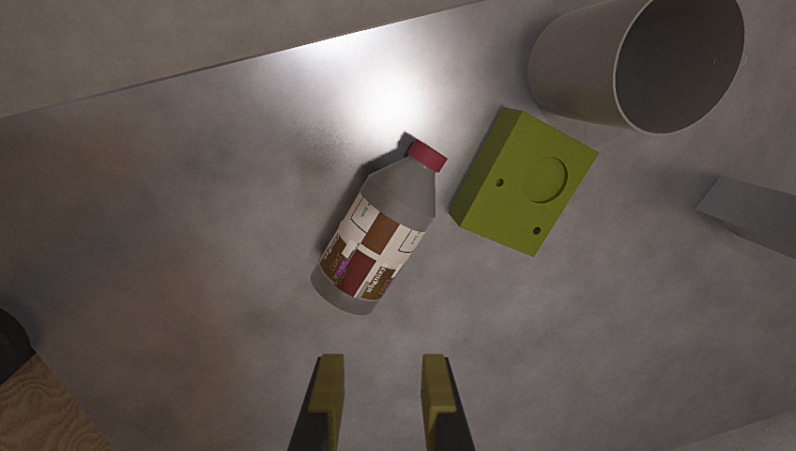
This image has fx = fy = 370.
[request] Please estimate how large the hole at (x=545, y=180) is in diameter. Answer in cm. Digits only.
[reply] 4.1
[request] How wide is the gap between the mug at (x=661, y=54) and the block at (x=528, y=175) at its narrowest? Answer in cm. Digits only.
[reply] 1.3
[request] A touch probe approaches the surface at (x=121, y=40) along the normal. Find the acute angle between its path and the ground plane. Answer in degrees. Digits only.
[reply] 90
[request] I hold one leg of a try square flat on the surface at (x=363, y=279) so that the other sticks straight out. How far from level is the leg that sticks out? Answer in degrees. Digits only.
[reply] 89
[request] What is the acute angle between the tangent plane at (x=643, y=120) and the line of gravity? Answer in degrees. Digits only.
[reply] 0
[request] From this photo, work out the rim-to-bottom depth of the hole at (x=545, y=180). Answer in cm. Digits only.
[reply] 0.5
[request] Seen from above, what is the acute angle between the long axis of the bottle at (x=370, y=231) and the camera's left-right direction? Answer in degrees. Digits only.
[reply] 58
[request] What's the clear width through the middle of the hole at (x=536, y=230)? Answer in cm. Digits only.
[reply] 0.8
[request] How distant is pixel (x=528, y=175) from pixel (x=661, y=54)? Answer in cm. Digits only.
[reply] 12.9
